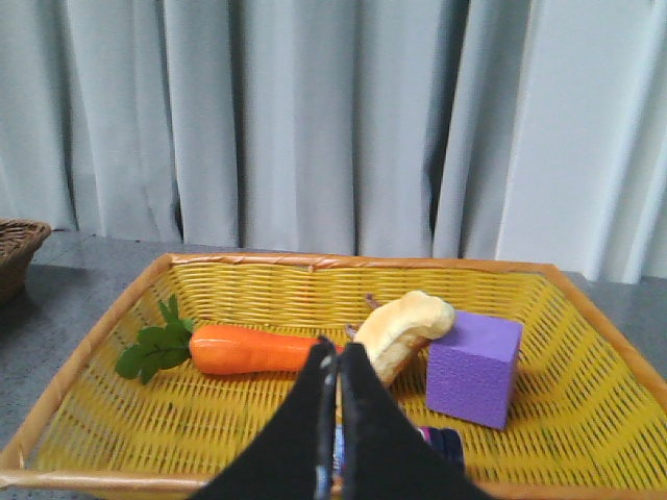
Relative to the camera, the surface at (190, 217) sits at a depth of 69 cm.
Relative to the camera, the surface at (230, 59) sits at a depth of 63 cm.
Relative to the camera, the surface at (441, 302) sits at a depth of 37 cm.
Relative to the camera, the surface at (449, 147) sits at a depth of 63 cm.
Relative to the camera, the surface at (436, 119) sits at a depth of 62 cm.
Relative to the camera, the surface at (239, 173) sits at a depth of 69 cm.
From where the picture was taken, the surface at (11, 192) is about 72 cm away.
